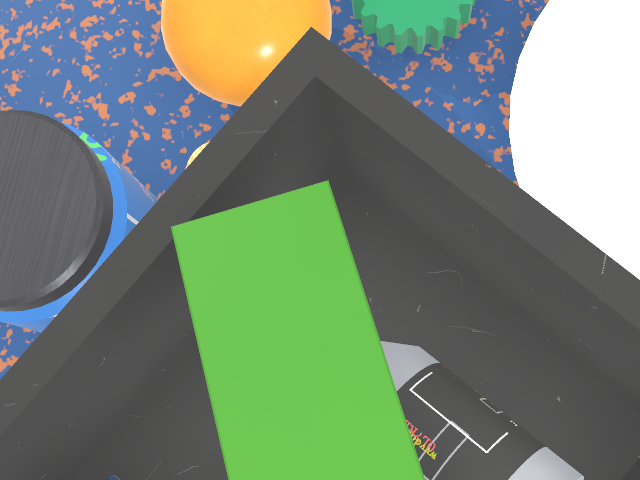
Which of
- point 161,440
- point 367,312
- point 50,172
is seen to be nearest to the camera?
point 367,312

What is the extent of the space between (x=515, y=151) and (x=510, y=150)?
2.2cm

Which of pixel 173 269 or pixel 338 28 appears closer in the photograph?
pixel 173 269

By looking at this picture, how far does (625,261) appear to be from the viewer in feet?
1.314

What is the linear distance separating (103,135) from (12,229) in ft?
0.425

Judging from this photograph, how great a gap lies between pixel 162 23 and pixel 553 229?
19.4 centimetres

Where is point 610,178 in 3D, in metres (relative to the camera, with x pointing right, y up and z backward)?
(0.126, 0.027, -0.416)

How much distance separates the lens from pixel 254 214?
0.945 feet

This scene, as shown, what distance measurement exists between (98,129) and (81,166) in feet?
0.409

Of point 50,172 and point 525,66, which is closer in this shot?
point 50,172

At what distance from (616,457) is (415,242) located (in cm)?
12.2

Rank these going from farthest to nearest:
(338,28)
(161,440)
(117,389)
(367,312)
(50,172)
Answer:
(338,28)
(161,440)
(117,389)
(50,172)
(367,312)

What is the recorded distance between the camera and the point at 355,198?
42.5cm

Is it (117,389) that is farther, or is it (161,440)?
(161,440)

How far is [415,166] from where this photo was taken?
31.9 cm

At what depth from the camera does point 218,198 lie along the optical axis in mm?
317

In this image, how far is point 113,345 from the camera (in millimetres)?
332

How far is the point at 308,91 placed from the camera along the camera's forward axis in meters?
0.319

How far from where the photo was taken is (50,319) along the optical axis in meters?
0.340

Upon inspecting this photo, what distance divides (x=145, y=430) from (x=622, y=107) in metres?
0.252

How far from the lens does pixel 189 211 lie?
30.9 centimetres

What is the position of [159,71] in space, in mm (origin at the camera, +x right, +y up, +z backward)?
(-75, 79, -448)

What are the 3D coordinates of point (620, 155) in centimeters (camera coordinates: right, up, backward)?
(13.1, 3.7, -41.8)
